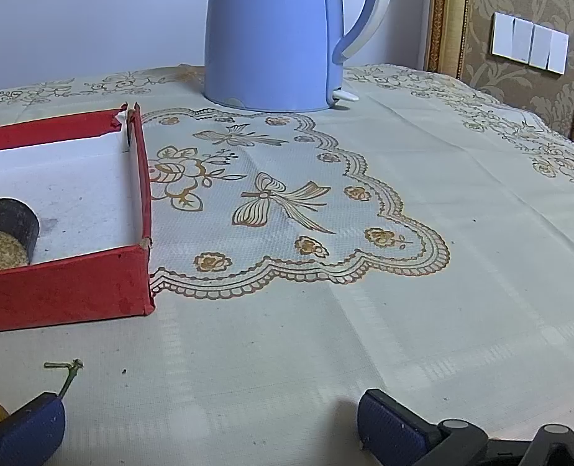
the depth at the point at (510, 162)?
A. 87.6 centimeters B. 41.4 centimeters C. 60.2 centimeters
B
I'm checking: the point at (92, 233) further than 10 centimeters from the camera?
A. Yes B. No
A
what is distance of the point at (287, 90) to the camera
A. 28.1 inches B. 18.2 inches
B
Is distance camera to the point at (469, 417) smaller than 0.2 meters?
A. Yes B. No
A
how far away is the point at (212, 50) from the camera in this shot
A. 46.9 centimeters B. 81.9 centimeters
A
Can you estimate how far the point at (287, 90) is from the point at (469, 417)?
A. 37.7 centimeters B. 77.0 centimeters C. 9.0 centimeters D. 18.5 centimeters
A
